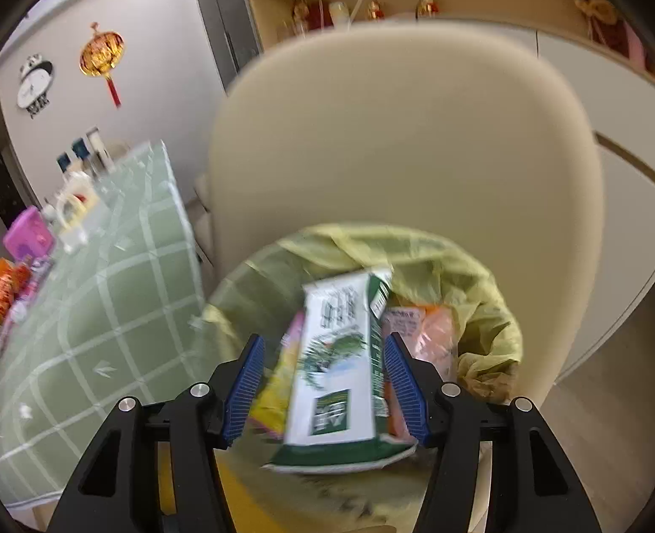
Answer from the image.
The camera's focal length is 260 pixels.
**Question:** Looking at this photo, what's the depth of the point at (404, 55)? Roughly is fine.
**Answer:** About 15 cm.

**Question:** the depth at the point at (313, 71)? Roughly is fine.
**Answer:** About 19 cm.

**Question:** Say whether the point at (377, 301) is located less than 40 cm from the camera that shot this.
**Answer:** Yes.

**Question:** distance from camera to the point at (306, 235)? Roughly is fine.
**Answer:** About 22 cm.

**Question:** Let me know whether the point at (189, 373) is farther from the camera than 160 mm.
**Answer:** Yes.

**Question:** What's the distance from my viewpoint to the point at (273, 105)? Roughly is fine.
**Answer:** About 21 cm.

